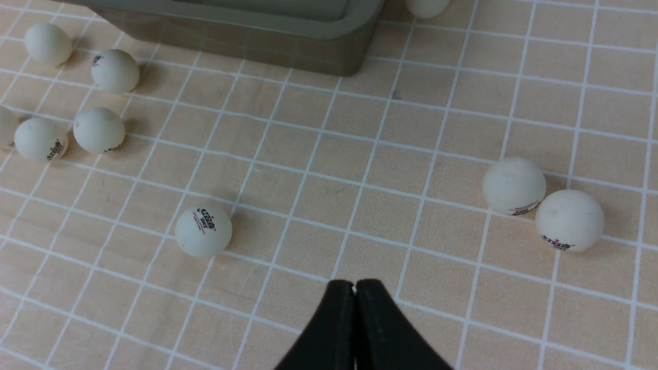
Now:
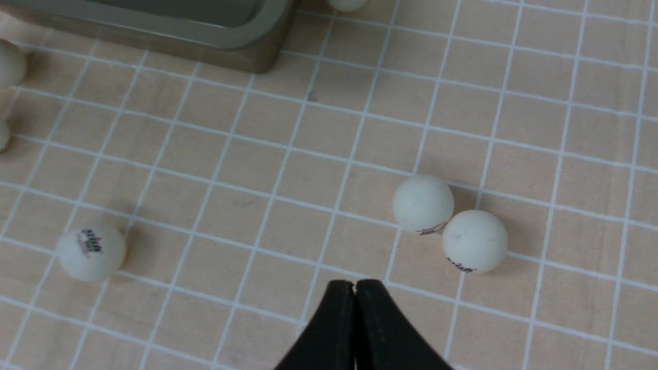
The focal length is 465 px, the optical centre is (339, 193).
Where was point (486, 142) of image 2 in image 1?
[571, 132]
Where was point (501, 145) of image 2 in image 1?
[587, 135]
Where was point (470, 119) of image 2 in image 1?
[554, 111]
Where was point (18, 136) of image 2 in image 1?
[132, 135]
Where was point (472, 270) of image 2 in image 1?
[569, 246]
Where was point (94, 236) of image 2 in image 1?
[208, 214]
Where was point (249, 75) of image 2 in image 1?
[337, 78]
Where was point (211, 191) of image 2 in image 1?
[305, 180]
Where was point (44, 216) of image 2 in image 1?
[154, 204]
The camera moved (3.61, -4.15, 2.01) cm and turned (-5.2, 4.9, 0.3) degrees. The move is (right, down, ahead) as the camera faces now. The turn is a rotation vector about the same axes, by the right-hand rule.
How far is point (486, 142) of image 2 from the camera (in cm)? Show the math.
Match in image 1: (571, 132)
Lens distortion: small
With the camera's turn undone = (571, 132) rotated by (5.2, -4.9, -0.3) degrees = (526, 90)
Parallax in y = 90 - 142 = -52 px
Pixels from centre = 90 - 193 = -103 px
Depth = (focal length * move down - pixels from centre * move ahead) / parallax = (465 * (-4.15) - (-103) * 2.01) / (-52) = (-1929.75 - (-207.03)) / (-52) = -1722.72 / (-52) = 33.1 cm
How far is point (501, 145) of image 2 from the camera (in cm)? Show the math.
Match in image 1: (587, 135)
Lens distortion: small
With the camera's turn undone = (587, 135) rotated by (5.2, -4.9, -0.3) degrees = (541, 94)
Parallax in y = 94 - 145 = -51 px
Pixels from centre = 94 - 193 = -99 px
Depth = (focal length * move down - pixels from centre * move ahead) / parallax = (465 * (-4.15) - (-99) * 2.01) / (-51) = (-1929.75 - (-198.99)) / (-51) = -1730.76 / (-51) = 33.9 cm
